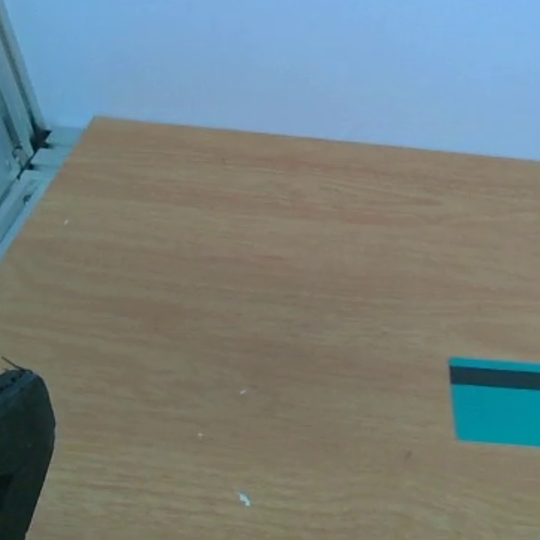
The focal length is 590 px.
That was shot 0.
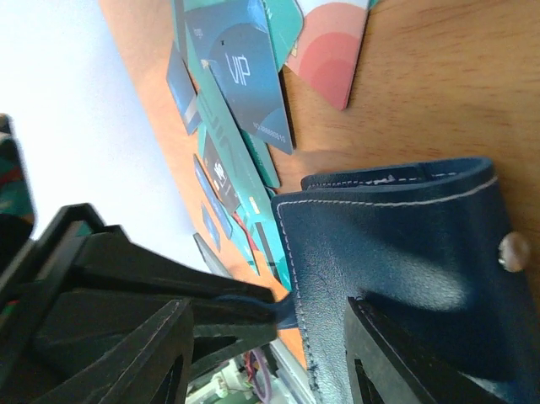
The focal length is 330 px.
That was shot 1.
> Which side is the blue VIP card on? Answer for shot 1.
left
